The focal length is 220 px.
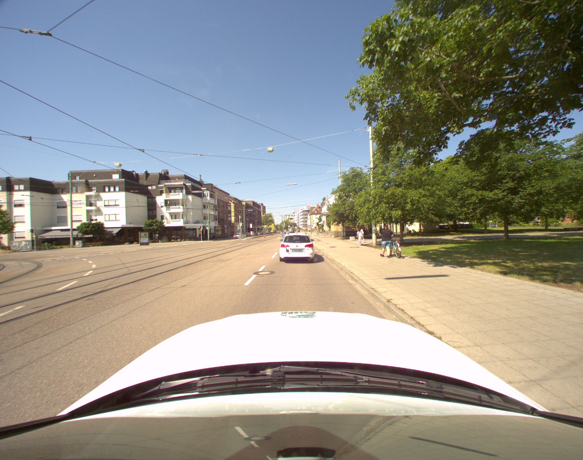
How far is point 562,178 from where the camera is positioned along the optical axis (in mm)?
15264

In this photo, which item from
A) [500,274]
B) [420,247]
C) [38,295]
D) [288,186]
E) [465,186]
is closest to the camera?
[500,274]

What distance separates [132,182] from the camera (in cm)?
4426

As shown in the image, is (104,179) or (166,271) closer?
(166,271)

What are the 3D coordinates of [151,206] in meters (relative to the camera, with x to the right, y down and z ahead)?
(-31.62, -4.90, 47.81)

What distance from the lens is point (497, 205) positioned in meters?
16.3

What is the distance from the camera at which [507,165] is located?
15.5 metres

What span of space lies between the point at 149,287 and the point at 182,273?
217 cm

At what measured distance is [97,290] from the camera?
21.5ft

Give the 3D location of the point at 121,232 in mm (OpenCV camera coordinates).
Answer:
(-33469, 697, 41980)

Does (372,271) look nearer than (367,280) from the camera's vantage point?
No

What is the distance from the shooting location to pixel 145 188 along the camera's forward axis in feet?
157

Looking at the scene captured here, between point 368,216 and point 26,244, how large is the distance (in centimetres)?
5107

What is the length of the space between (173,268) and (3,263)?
16.9 m

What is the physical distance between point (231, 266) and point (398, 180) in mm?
13657

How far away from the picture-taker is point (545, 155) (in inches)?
618

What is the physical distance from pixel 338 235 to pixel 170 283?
30.9 metres

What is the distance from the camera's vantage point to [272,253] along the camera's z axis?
15.3 m

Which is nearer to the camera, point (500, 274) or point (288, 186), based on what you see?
point (500, 274)

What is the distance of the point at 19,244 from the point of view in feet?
113

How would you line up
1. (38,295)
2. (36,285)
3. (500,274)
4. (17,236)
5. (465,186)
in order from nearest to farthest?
(500,274) < (38,295) < (36,285) < (465,186) < (17,236)

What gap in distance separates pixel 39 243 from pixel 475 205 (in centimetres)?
5866

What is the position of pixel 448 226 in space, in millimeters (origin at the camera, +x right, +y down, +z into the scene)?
(35603, -468, 50886)
